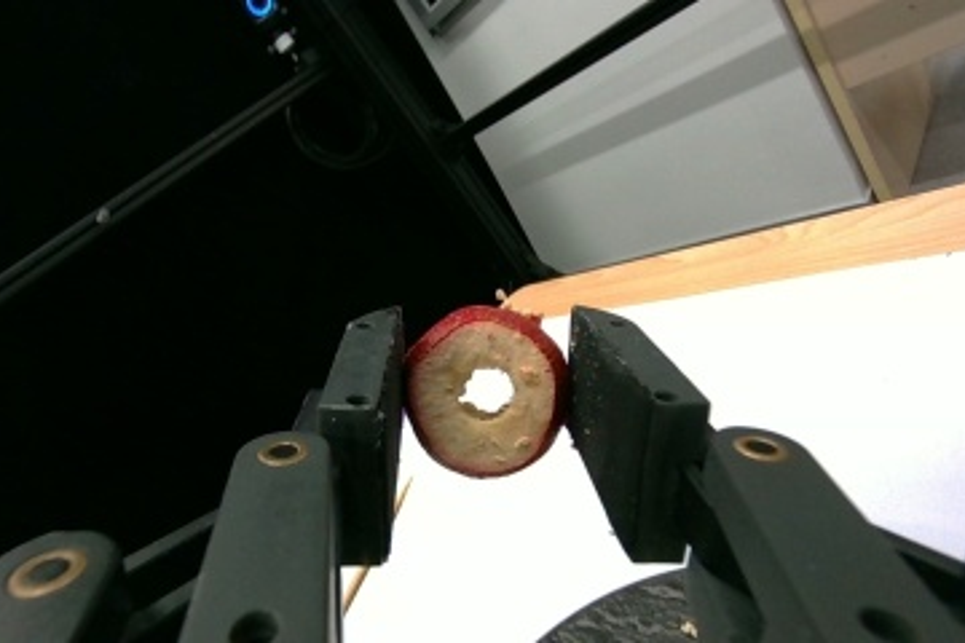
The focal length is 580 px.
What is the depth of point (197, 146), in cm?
123.5
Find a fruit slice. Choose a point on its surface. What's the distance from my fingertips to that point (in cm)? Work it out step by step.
Where the fingertips would meet: at (484, 355), depth ≈ 11.2 cm
Fruit slice: at (481, 440), depth ≈ 10.3 cm
Ahead = object depth − fingertip depth = 10.3 − 11.2 = -0.9 cm
Right of the fingertips ≈ -0.1 cm
Down from the fingertips ≈ 1.5 cm
Distance = √(ahead² + right² + down²) = √((-0.9)² + (-0.1)² + 1.5²) = 1.8 cm
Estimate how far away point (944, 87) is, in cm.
164.9
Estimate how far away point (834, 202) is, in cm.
130.0
